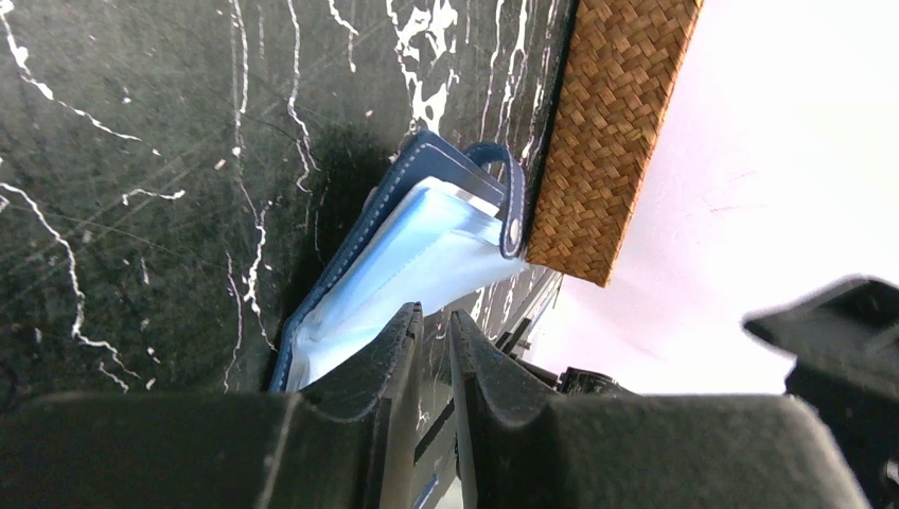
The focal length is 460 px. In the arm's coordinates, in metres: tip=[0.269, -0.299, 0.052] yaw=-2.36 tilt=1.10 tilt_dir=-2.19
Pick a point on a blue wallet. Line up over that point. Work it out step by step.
Blue wallet: pixel (379, 257)
Where the gripper would land: (381, 292)
Gap right in the image ~ -0.005 m
Gap up in the image ~ 0.022 m
Image right, in the arm's axes = (cos(yaw), sin(yaw)) = (cos(-2.36), sin(-2.36)) = (-0.710, -0.704)
Image up, in the arm's axes = (-sin(yaw), cos(yaw)) = (0.704, -0.710)
Move = gap right * image right + gap up * image up = -0.005 * (-0.710, -0.704) + 0.022 * (0.704, -0.710) = (0.019, -0.012) m
Goal = tip + move = (0.269, -0.299) + (0.019, -0.012) = (0.288, -0.311) m
Distance to move = sqrt(0.019**2 + (-0.012)**2) = 0.022 m
Lined up already (within 0.02 m)? 0.022 >= 0.02, so no
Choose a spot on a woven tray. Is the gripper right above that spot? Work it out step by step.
Woven tray: pixel (632, 34)
Where the gripper would land: (381, 292)
Gap right in the image ~ 0.278 m
Gap up in the image ~ 0.019 m
Image right, in the arm's axes = (cos(yaw), sin(yaw)) = (cos(-2.36), sin(-2.36)) = (-0.710, -0.704)
Image up, in the arm's axes = (-sin(yaw), cos(yaw)) = (0.704, -0.710)
Move = gap right * image right + gap up * image up = 0.278 * (-0.710, -0.704) + 0.019 * (0.704, -0.710) = (-0.184, -0.209) m
Goal = tip + move = (0.269, -0.299) + (-0.184, -0.209) = (0.085, -0.508) m
Distance to move = sqrt((-0.184)**2 + (-0.209)**2) = 0.278 m
Lined up (within 0.02 m)? 0.278 >= 0.02, so no
